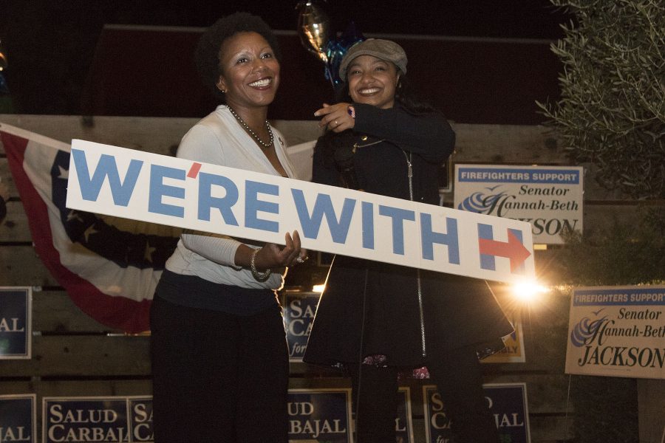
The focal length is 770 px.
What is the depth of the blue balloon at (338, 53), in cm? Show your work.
Edges: (355, 24), (326, 79)
Actual size ≈ 32.8 cm
Size in pixels = √((355 − 326)² + (79 − 24)²) = 62 px
Depth = focal length × actual size / size in pixels = 770 × 32.8 / 62 = 407.4 cm
